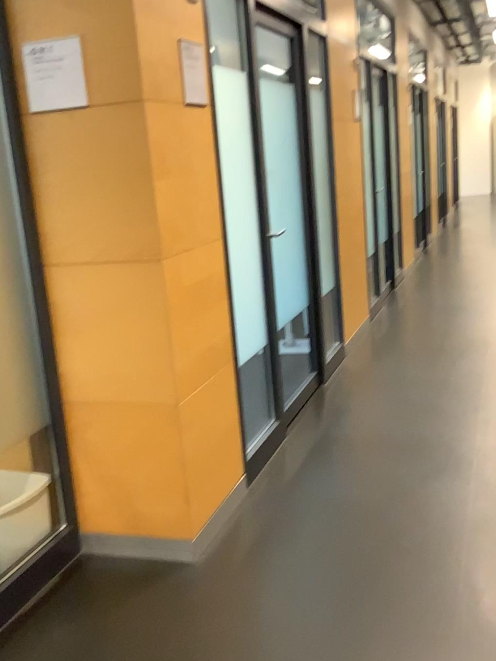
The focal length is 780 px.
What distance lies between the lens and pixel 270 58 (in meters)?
3.99

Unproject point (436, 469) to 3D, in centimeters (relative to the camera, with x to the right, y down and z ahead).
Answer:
(82, 60, 341)

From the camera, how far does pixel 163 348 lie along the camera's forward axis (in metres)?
2.61

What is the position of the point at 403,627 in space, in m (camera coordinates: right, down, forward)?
(0.45, 0.87, 2.28)

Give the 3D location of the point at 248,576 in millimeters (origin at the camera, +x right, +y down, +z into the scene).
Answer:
(2, 834, 2647)

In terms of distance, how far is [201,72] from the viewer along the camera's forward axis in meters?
2.85

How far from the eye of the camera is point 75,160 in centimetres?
255

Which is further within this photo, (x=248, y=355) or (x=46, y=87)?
(x=248, y=355)

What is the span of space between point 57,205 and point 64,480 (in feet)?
3.28

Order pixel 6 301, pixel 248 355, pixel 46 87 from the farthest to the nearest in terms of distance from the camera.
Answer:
pixel 248 355 → pixel 6 301 → pixel 46 87

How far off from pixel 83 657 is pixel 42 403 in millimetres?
896

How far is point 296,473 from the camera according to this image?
3.51 metres

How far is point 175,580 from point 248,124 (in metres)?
2.04

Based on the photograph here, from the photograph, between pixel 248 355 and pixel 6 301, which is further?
pixel 248 355

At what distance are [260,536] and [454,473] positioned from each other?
95cm

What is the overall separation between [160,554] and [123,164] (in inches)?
53.7

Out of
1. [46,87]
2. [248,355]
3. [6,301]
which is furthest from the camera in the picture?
[248,355]

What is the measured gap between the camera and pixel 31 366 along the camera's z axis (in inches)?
109

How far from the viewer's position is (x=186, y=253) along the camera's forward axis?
109 inches

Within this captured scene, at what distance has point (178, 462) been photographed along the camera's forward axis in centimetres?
271

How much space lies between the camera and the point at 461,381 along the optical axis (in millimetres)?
4592

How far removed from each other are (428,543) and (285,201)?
2.07m

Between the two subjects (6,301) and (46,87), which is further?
(6,301)
